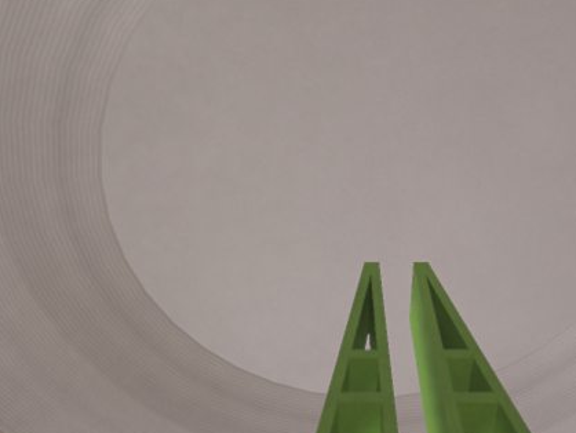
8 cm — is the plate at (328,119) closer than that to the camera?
no
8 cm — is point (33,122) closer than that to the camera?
no
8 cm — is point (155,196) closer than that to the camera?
no
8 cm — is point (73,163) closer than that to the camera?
no
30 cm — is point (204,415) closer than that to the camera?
yes
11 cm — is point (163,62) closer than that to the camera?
no
